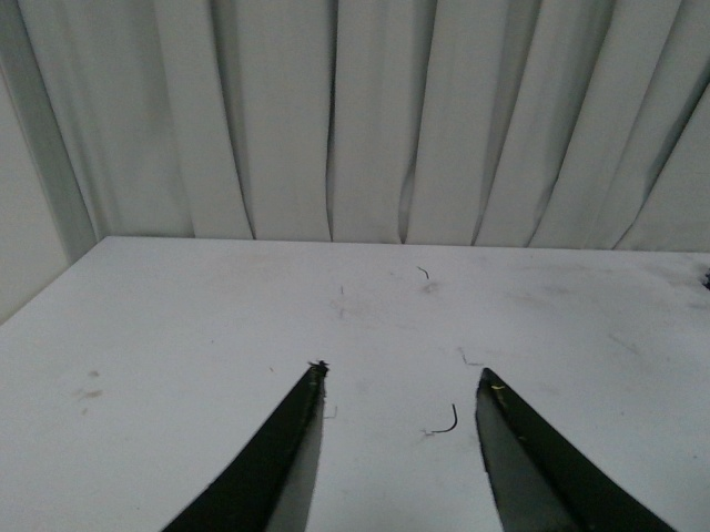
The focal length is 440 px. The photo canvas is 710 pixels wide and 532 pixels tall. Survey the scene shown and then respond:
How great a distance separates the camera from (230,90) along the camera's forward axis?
572 millimetres

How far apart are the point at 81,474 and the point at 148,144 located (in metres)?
0.431

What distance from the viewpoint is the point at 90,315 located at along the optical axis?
1.749 ft

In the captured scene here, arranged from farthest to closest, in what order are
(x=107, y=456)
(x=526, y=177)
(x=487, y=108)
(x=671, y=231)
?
(x=671, y=231) > (x=526, y=177) > (x=487, y=108) > (x=107, y=456)

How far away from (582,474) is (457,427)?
358 mm

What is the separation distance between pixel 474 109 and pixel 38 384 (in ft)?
1.895

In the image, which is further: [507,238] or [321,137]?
[507,238]

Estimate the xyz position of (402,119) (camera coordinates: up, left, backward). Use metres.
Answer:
(0.201, -0.061, -0.580)

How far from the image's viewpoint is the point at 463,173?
620 mm

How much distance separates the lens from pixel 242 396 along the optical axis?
428mm

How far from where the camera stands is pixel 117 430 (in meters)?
0.388

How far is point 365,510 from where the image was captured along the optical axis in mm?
333

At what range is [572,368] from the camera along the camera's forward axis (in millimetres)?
477

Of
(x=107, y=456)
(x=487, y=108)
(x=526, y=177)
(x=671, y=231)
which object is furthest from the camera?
(x=671, y=231)

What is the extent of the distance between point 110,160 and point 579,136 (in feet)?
2.095

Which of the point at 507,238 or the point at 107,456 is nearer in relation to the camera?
the point at 107,456

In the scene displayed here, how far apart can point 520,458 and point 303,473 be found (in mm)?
38

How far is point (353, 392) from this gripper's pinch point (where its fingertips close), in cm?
34.8

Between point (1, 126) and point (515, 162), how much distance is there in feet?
2.063

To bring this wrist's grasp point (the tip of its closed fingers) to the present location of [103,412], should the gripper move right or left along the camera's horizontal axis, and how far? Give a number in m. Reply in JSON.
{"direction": "left", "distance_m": 0.241}

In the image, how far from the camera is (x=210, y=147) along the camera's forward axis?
603mm

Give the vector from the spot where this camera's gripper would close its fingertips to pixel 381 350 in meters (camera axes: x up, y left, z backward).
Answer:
(-0.066, -0.019, -0.390)

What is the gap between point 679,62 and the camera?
52.7cm

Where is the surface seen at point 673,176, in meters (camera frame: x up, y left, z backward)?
(0.134, -0.447, -0.616)

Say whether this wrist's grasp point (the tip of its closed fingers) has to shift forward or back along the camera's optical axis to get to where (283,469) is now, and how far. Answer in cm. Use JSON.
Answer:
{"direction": "back", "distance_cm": 3.5}

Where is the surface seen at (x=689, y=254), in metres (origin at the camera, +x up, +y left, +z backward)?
(0.029, -0.538, -0.707)
